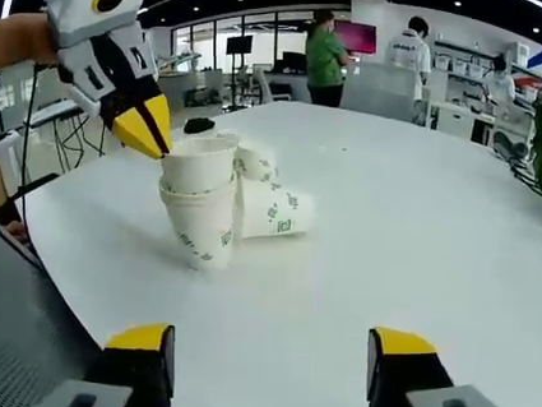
> More than 1.3 inches wide: is that true of the white paper cup at pixel (198, 166)?
A. No
B. Yes
B. Yes
> What's the depth to the white paper cup at pixel (198, 166)?
A. 8.3 inches
B. 0.8 inches
C. 3.8 inches
D. 1.8 inches
A. 8.3 inches
